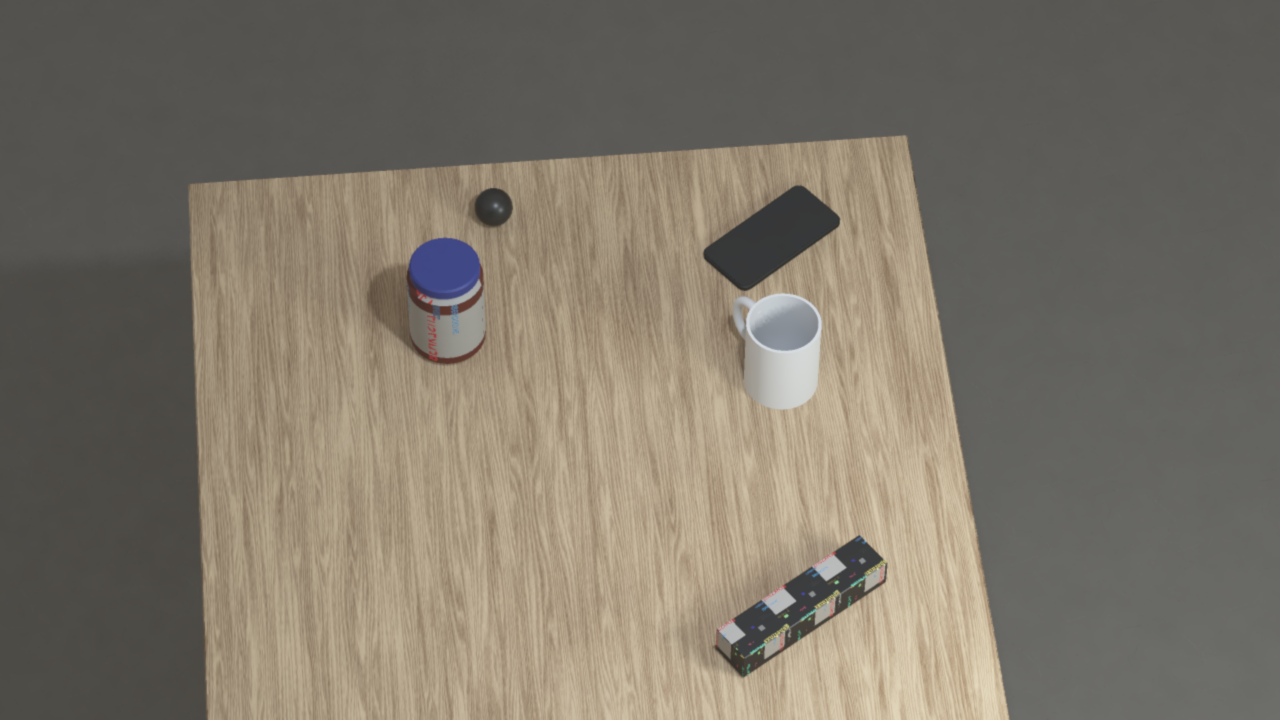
Distance of the phone at (x=771, y=237) from the lens in meters?

4.48

Which one is deeper in the image, point (x=767, y=135) or the ball at (x=493, y=207)?

point (x=767, y=135)

Tell me the distance between the camera and the mug at (x=780, y=349). Use meters.

4.39

How far away does the box at (x=801, y=606) sit from the point where this was shot in meters?

4.15

Which sits in front relative to the camera, point (x=127, y=539) or point (x=456, y=293)?

point (x=456, y=293)

